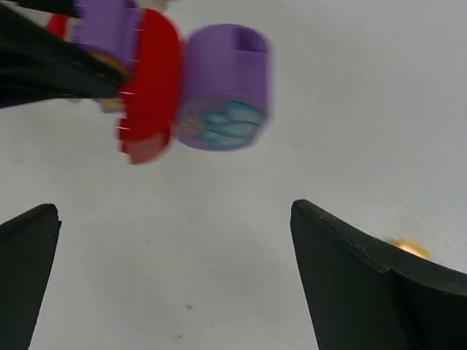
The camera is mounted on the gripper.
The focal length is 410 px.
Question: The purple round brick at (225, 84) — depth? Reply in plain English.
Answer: I'd estimate 14.7 centimeters.

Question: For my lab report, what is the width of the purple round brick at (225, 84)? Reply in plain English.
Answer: It measures about 3.3 centimeters.

